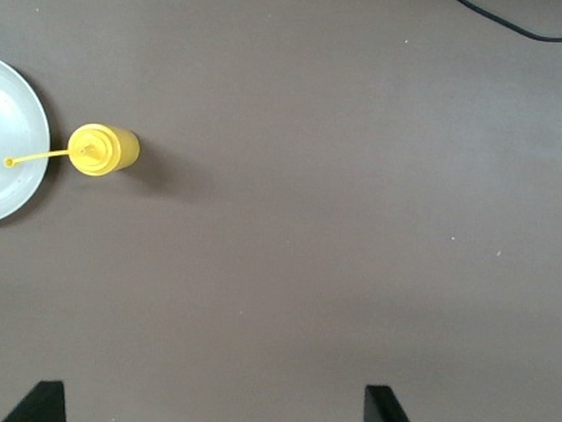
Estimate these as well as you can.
- how far apart the surface at 330,293 and the surface at 234,255
A. 13 cm
B. 8 cm
C. 4 cm
- A
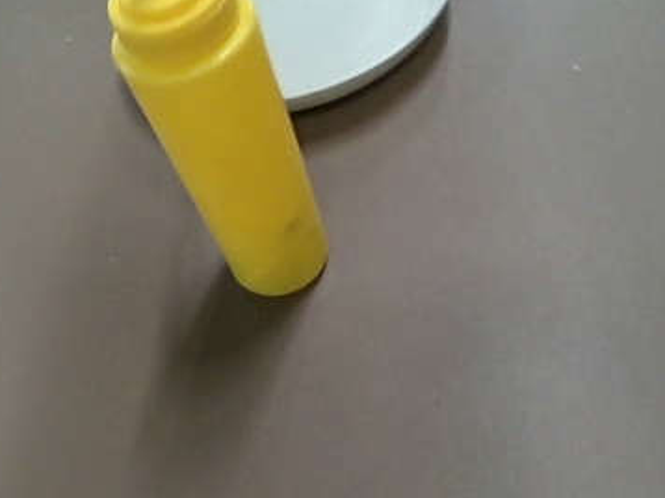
- how far apart the surface at 506,51 and the surface at 374,58
A. 7 cm
B. 39 cm
C. 22 cm
D. 12 cm
- A
